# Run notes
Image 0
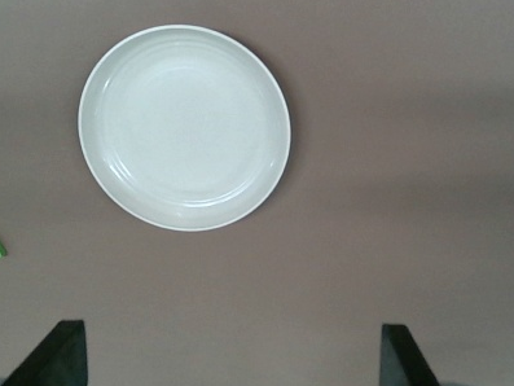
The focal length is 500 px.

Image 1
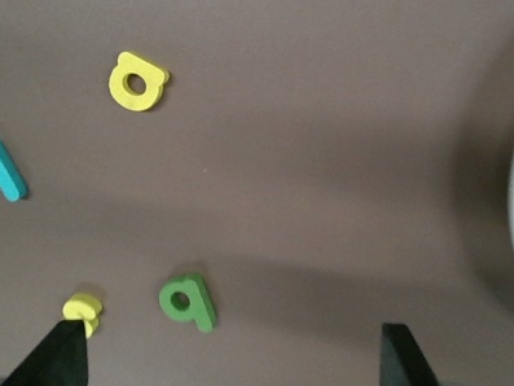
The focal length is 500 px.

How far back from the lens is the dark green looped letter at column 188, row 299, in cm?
28.0 centimetres.
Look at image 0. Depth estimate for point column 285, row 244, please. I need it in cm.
52.8 centimetres.
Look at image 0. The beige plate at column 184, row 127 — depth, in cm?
48.4 centimetres.
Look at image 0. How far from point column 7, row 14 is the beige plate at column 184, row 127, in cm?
19.4 centimetres.
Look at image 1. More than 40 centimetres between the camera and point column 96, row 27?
No.
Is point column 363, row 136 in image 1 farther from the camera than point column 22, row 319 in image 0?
No.
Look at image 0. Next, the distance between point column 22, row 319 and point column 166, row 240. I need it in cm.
20.3 centimetres.
